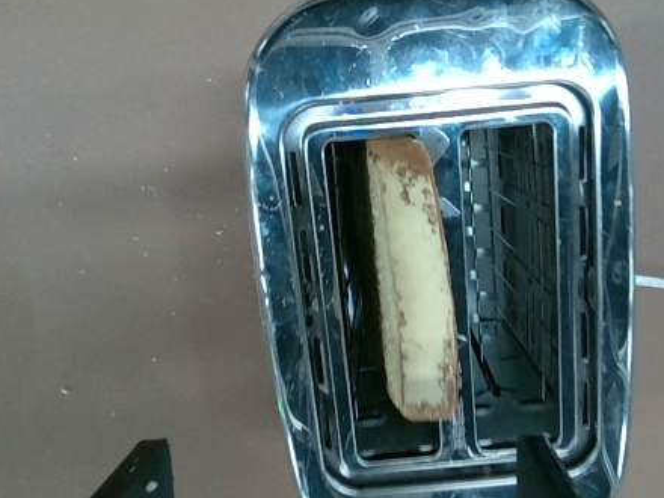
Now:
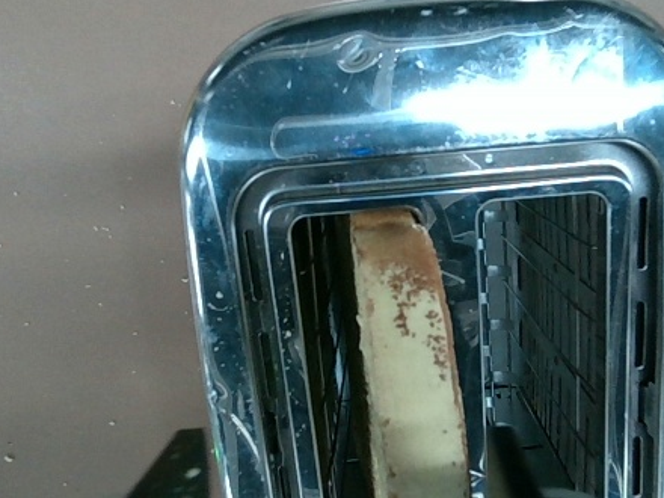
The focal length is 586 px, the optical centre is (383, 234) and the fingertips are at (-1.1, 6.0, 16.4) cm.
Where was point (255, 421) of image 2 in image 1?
[296, 296]
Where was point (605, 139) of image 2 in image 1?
[551, 81]
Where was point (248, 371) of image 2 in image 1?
[291, 256]
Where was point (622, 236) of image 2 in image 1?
[565, 153]
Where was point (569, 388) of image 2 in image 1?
[537, 296]
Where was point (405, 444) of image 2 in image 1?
[408, 276]
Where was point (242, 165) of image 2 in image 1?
[289, 102]
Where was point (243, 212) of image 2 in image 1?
[289, 138]
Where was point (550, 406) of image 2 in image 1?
[526, 320]
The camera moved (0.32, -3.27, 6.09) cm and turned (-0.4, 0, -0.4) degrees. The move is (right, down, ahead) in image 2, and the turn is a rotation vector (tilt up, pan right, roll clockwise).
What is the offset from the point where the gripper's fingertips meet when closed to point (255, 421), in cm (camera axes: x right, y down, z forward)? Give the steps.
Same point in image 1: (296, 296)
Lens distortion: small
With the camera's turn undone = (296, 296) rotated by (0.4, 0, 0.4) degrees = (296, 291)
Parallax in y = 291 - 421 = -130 px
Pixels from centre = 291 - 234 = 57 px
Depth = (focal length * move down - pixels from centre * move ahead) / parallax = (586 * (-3.27) - 57 * 6.09) / (-130) = (-1916.22 - 347.13) / (-130) = -2263.35 / (-130) = 17.4 cm
Right of the camera = (x - centre x) * depth / focal length = (255 - 383) * 17.4 / 586 = -3.8 cm
Down from the camera = (y - centre y) * depth / focal length = (421 - 234) * 17.4 / 586 = 5.6 cm
From the fingertips = (right, down, depth) - fingertips = (-3.8, 5.6, 17.4) - (-1.1, 6.0, 16.4) = (-2.7, -0.4, 1.0) cm
Would closing now pinch that exact spot? maybe
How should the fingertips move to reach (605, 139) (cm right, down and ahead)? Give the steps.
Same point in image 1: (551, 81)
Lens distortion: small
With the camera's turn undone = (551, 81) rotated by (0.4, 0, 0.4) degrees = (552, 78)
Parallax in y = 78 - 139 = -61 px
Pixels from centre = 78 - 234 = -156 px
Depth = (focal length * move down - pixels from centre * move ahead) / parallax = (586 * (-3.27) - (-156) * 6.09) / (-61) = (-1916.22 - (-950.04)) / (-61) = -966.18 / (-61) = 15.8 cm
Right of the camera = (x - centre x) * depth / focal length = (605 - 383) * 15.8 / 586 = 6.0 cm
Down from the camera = (y - centre y) * depth / focal length = (139 - 234) * 15.8 / 586 = -2.6 cm
From the fingertips = (right, down, depth) - fingertips = (6.0, -2.6, 15.8) - (-1.1, 6.0, 16.4) = (7.1, -8.6, -0.6) cm
Would closing now pinch that exact spot? no
